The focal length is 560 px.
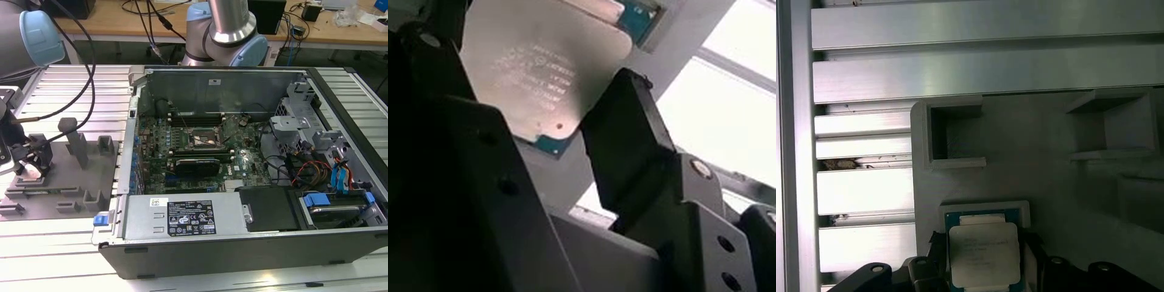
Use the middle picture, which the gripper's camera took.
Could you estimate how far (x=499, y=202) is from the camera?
0.074 metres

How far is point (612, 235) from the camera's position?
96mm

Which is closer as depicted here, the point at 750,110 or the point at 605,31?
the point at 605,31

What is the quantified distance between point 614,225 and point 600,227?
31 millimetres

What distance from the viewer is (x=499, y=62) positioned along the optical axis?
142 mm

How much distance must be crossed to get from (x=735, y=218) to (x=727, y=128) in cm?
7.5

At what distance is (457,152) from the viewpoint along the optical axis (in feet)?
0.258

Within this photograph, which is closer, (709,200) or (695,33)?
(709,200)

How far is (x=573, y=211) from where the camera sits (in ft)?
0.659

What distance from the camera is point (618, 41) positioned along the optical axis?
144 mm

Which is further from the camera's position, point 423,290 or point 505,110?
point 505,110

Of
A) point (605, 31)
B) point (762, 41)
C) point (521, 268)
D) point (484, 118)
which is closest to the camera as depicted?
point (521, 268)

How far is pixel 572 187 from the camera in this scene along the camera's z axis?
0.183 m

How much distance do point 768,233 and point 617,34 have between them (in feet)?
0.193

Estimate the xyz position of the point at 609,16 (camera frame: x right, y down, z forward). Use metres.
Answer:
(0.007, -0.033, 0.140)

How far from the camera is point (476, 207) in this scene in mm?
72

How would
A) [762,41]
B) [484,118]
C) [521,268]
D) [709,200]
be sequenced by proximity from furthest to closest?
[762,41]
[709,200]
[484,118]
[521,268]

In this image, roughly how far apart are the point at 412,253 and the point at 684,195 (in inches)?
2.23

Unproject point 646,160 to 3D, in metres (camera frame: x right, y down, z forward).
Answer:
(0.014, 0.003, 0.128)

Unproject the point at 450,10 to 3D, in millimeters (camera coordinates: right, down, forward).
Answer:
(-30, -31, 123)

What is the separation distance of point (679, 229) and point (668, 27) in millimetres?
63

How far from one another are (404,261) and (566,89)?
87 mm

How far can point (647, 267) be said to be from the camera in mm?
94
